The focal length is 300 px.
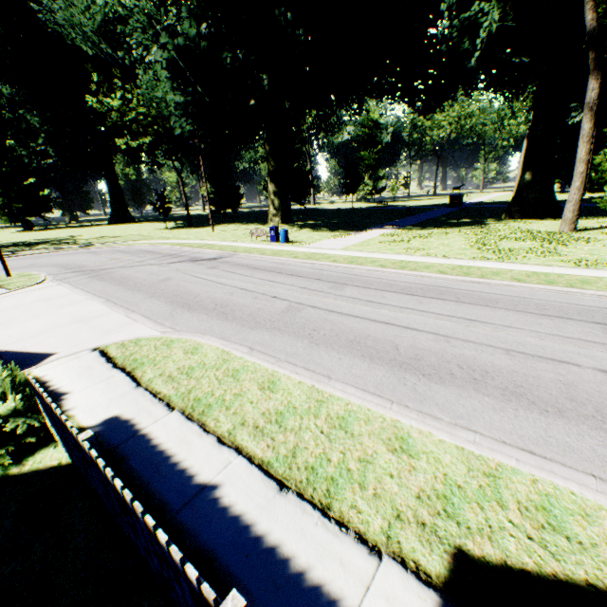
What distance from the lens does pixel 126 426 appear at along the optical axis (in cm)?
520

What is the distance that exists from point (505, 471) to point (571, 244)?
18760 millimetres

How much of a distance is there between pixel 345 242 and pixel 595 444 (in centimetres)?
1879

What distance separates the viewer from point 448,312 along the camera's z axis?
9.12 meters

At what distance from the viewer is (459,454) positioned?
167 inches

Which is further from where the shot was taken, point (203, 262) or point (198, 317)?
point (203, 262)

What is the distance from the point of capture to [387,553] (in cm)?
317

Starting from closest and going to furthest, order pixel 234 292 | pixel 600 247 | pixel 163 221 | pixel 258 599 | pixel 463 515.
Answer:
pixel 258 599 → pixel 463 515 → pixel 234 292 → pixel 600 247 → pixel 163 221

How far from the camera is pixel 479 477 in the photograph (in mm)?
3904

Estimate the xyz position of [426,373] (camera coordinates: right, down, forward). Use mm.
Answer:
(2548, 1446, 6297)

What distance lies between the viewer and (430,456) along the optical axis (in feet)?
13.9

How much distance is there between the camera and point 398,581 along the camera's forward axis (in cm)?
293

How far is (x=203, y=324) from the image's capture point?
9.30 meters

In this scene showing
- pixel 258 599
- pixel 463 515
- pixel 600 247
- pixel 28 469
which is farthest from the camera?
pixel 600 247

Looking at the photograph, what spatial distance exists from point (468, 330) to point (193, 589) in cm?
782

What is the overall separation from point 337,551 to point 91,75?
5346 cm

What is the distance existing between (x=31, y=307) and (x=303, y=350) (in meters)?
11.4

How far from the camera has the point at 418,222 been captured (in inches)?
1208

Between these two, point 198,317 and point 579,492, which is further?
point 198,317

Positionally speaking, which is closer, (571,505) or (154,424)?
(571,505)

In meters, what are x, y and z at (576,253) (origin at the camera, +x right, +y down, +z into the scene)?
(13.39, -2.44, 14.90)

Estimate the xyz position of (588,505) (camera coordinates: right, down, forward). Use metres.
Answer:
(3.28, 2.33, 3.49)

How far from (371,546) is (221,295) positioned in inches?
394
